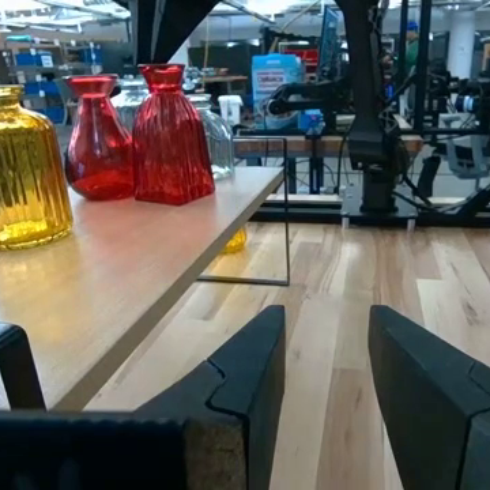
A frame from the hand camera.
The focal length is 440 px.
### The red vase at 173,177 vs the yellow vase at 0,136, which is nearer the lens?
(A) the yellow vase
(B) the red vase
A

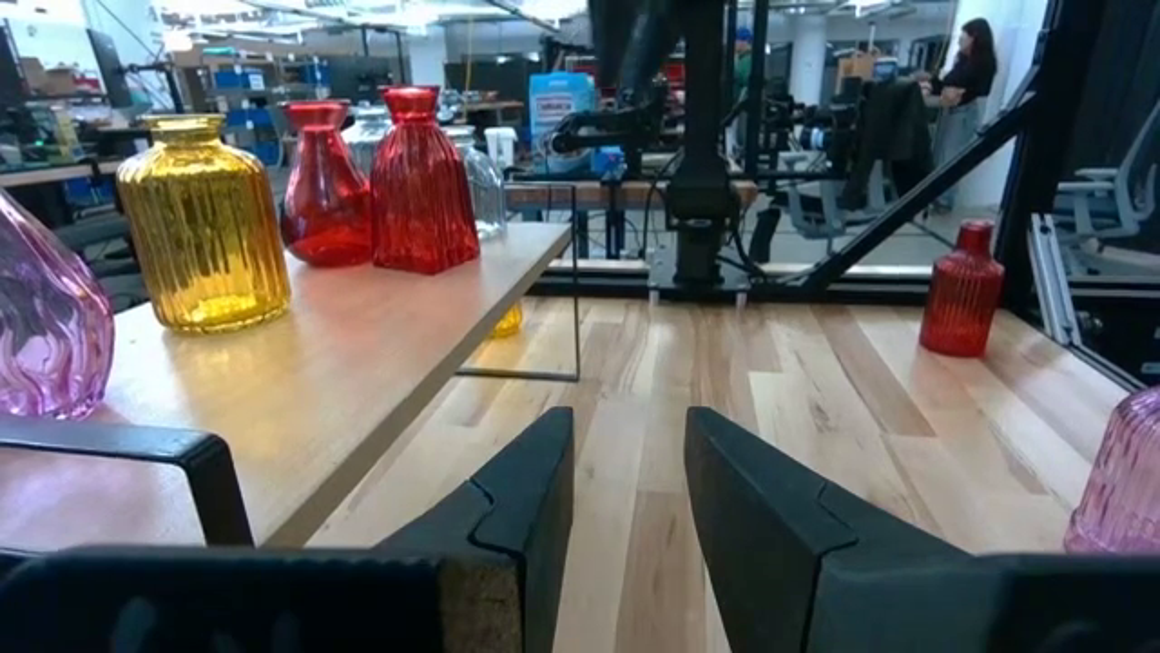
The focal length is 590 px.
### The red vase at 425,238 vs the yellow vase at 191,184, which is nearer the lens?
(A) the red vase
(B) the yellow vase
B

